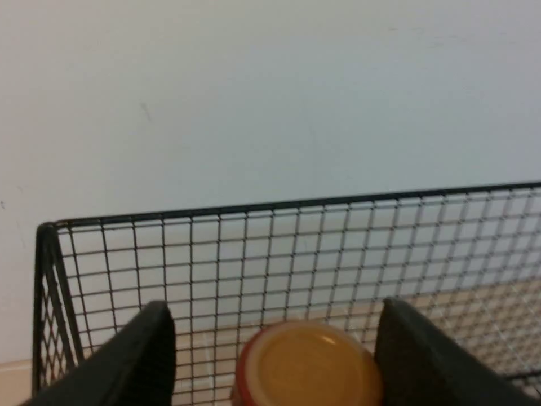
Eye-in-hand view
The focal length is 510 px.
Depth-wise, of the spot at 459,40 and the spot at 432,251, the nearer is the spot at 459,40.
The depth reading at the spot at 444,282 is 53.2 cm.
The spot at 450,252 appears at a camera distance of 50.1 cm.
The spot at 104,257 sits 39.4 cm from the camera.
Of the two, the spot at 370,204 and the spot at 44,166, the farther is the spot at 370,204.
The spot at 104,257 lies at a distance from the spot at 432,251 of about 30.3 cm.
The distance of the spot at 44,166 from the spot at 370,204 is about 26.0 cm.
